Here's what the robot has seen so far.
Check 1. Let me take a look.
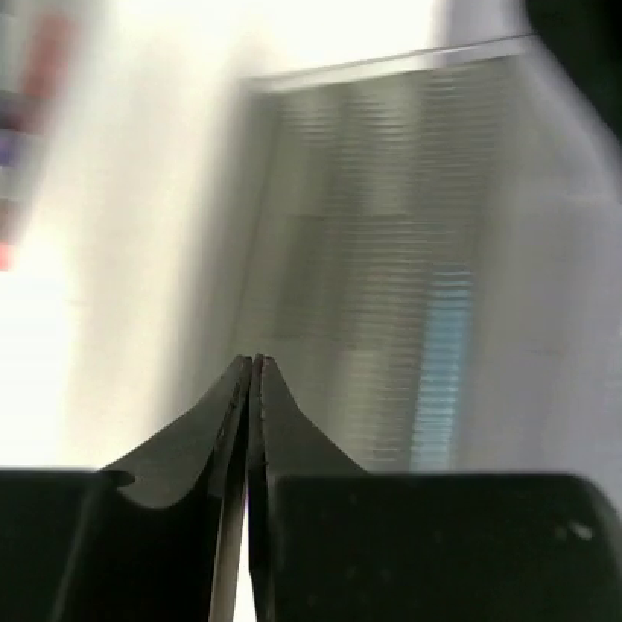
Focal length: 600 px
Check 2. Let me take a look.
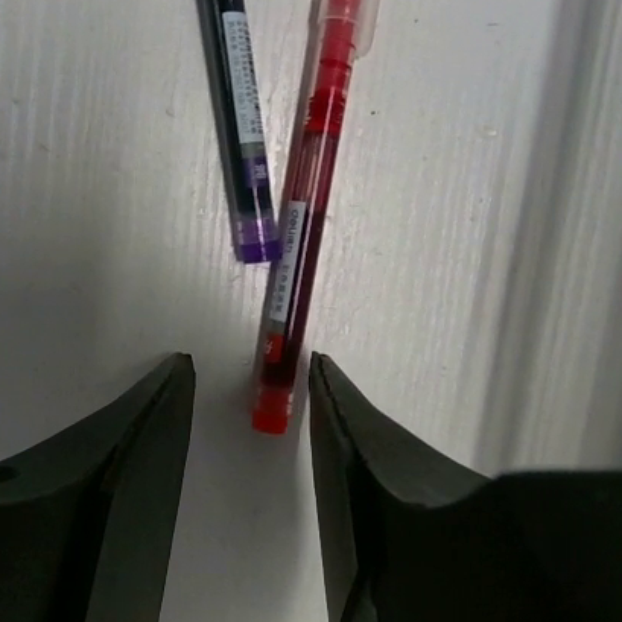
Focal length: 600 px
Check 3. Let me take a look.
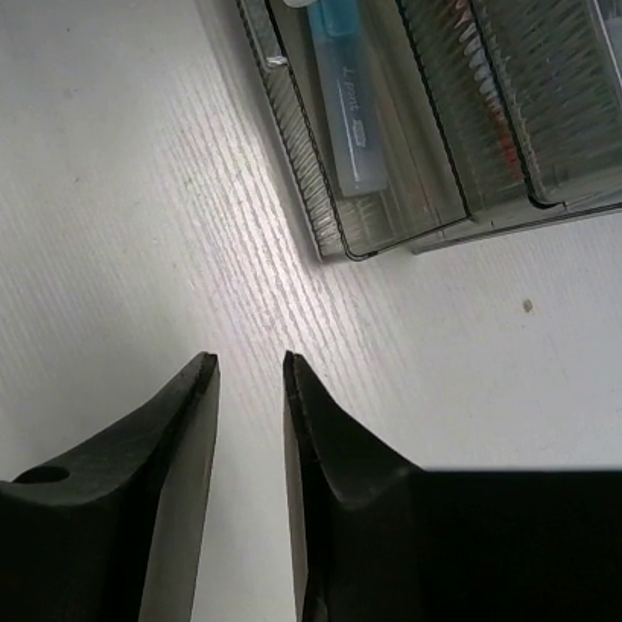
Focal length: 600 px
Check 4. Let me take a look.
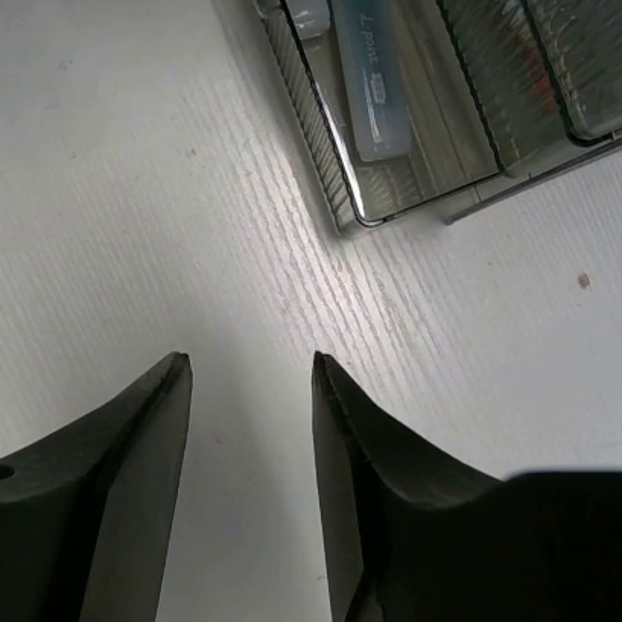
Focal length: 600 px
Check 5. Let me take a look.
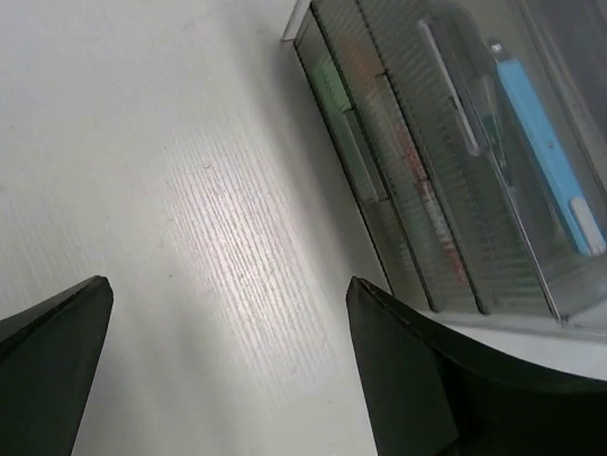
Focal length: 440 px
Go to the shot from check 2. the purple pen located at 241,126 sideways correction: Left: 0.2 cm.
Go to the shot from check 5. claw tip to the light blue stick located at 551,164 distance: 21.9 cm.
